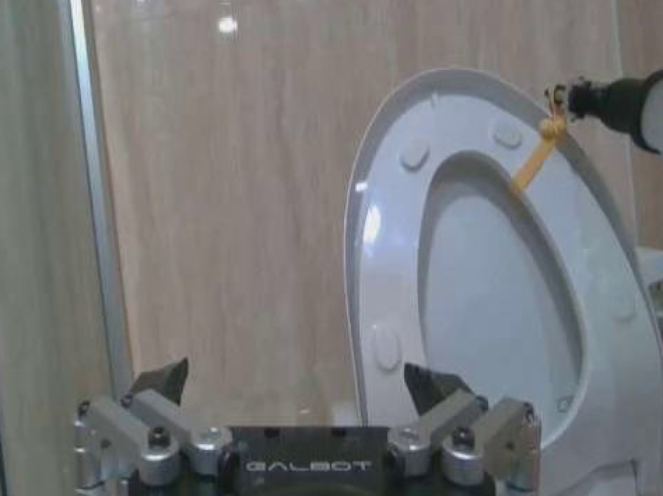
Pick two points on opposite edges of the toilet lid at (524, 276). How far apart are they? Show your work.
True size ≈ 37.2 cm
Opposite edges: (347, 297), (634, 263)
Size in pixels = √((634 - 347)² + (297 - 263)²) = 289 px
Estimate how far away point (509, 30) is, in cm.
93.1
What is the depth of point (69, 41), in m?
0.85
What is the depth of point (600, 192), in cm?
60.5
